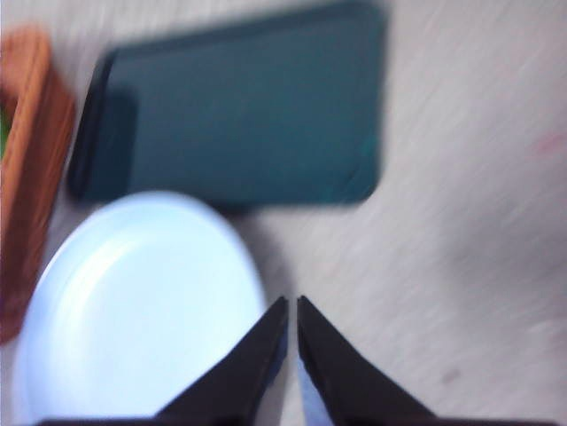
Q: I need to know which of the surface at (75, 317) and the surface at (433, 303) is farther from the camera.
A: surface at (75, 317)
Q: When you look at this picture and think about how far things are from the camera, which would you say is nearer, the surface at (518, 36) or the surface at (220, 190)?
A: surface at (518, 36)
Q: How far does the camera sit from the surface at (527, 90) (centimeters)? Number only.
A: 22.2
